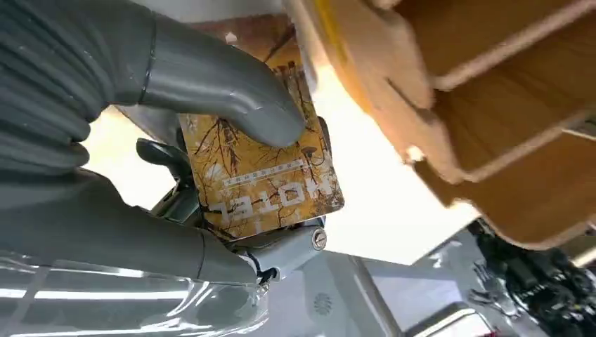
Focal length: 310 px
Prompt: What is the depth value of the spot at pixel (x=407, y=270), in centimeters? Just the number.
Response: 370.2

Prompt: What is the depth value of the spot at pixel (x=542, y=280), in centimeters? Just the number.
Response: 163.0

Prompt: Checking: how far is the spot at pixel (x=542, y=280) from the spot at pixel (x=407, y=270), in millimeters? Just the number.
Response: 2165

